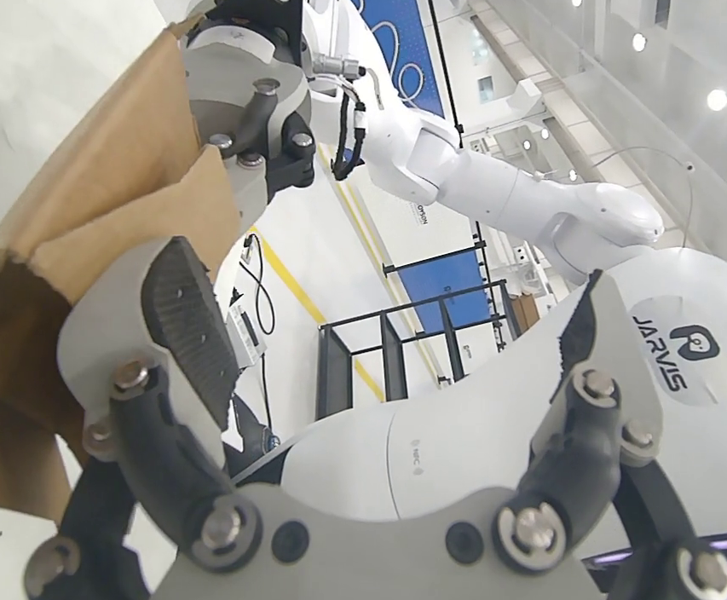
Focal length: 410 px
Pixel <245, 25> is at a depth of 0.20 m.
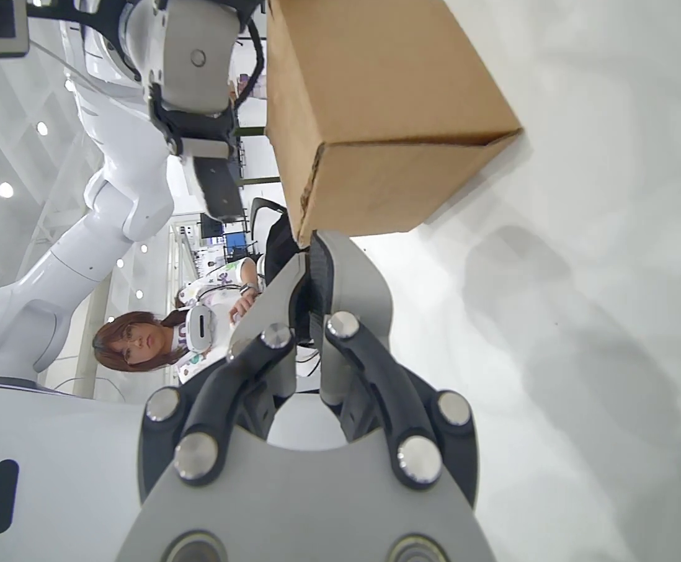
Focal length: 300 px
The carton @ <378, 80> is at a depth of 0.10 m.
